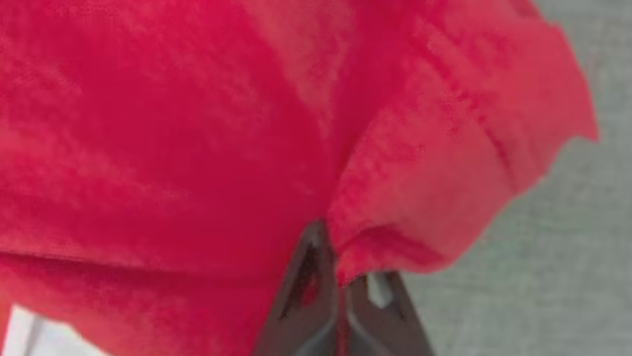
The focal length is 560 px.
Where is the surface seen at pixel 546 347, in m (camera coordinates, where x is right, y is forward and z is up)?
(0.058, 0.136, -0.043)

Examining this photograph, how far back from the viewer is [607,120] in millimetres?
112

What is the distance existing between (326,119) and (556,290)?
71 millimetres

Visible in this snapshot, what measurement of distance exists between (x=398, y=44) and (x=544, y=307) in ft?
0.247

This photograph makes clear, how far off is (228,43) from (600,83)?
0.074 metres

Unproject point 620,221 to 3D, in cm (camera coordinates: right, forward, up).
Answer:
(6.8, 12.1, -1.0)

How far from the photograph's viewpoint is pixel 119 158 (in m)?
0.107

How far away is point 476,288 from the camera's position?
0.129 metres

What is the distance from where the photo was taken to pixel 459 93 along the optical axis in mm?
96

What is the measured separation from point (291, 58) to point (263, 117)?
12mm

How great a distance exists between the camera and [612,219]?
121mm

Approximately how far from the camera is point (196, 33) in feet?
0.333

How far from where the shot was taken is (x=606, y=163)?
0.116m

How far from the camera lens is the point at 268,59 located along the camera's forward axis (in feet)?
0.335

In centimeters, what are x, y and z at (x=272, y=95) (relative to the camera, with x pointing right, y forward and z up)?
(-0.8, 10.4, 1.5)

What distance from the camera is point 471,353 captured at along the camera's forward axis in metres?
0.136
